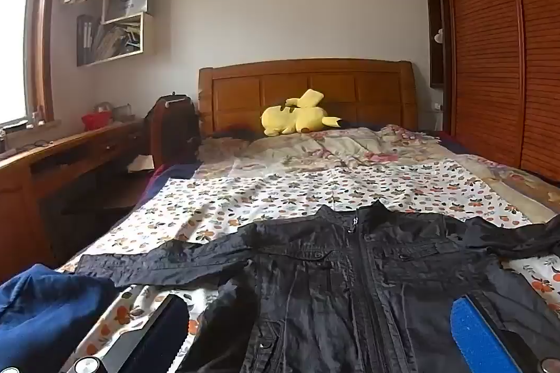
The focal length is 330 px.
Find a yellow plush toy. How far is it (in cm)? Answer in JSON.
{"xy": [302, 115], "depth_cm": 192.6}
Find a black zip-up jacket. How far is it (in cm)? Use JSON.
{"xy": [323, 371], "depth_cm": 36.6}
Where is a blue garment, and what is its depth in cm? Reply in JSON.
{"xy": [52, 321], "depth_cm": 36.4}
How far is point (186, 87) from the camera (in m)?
2.057
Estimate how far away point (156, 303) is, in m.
0.525
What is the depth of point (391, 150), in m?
1.699
